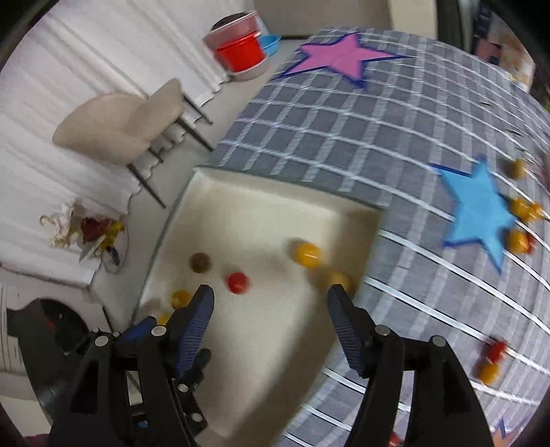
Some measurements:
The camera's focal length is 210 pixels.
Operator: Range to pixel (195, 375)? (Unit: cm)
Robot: 13.7 centimetres.
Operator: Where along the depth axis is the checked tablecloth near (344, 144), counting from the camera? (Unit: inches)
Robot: 8.2 inches.
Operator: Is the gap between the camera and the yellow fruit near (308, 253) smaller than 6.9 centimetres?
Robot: No.
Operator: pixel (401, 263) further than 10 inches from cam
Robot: No.
